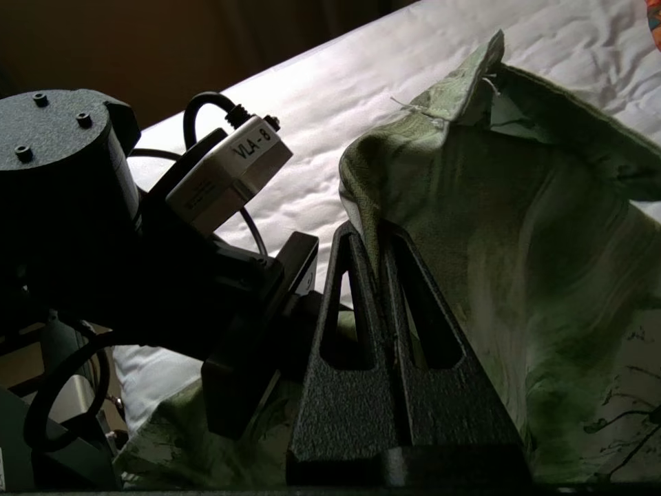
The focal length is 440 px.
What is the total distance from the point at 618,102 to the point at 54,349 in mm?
840

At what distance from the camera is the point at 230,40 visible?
1.62 meters

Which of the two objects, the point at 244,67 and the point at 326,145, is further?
the point at 244,67

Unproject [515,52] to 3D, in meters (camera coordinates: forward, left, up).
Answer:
(0.733, -0.310, 0.329)

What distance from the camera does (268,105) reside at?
0.77 metres

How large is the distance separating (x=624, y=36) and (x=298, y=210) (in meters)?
0.60

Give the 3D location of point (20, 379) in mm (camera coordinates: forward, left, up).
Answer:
(522, 367, -156)

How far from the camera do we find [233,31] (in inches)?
63.13

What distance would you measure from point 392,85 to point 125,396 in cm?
61.2

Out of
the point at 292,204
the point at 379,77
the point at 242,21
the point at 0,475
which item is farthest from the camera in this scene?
the point at 242,21

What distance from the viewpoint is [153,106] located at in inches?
67.50

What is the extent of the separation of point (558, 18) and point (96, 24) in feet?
4.63

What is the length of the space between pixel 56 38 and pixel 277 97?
1139 millimetres

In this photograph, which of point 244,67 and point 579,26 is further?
point 244,67

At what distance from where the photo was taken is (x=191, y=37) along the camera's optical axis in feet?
5.16

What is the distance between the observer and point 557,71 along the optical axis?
686 mm

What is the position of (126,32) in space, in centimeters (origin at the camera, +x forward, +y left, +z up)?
(150.5, 69.5, 73.3)

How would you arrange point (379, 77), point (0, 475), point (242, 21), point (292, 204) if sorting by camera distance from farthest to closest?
point (242, 21) → point (379, 77) → point (292, 204) → point (0, 475)

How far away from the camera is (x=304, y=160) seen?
2.264 ft

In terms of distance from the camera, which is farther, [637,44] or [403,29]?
[403,29]

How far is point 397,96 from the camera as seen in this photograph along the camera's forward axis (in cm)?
72.8

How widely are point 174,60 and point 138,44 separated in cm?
12.9

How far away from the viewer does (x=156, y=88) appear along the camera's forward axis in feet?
5.49
